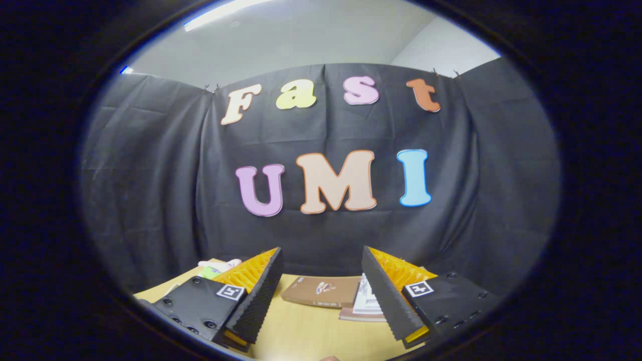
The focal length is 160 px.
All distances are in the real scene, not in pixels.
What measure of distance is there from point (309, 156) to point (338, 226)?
1.427 feet

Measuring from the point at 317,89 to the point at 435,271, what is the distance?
143.1 centimetres

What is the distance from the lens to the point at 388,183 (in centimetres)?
76.9

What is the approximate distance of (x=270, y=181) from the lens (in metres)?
0.87

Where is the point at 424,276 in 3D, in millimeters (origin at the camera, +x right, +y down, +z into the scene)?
(65, 67, 79)

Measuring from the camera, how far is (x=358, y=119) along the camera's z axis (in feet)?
2.57

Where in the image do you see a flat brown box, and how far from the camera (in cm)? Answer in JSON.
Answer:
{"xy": [321, 292], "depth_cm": 49.0}

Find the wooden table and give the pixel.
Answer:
(311, 336)

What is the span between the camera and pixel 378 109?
2.510 feet

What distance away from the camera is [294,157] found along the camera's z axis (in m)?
0.84

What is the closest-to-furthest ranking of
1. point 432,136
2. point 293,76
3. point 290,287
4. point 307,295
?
point 307,295
point 290,287
point 432,136
point 293,76

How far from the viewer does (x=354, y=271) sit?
0.80 metres

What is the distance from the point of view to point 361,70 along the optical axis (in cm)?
76.9

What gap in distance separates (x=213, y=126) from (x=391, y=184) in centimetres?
126.2

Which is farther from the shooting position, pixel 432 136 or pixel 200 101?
pixel 200 101

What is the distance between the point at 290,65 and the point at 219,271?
4.851ft

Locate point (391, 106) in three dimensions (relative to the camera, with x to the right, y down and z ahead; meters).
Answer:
(0.367, -0.507, 0.750)

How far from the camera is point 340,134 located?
802 mm

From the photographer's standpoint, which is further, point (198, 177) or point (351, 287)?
point (198, 177)
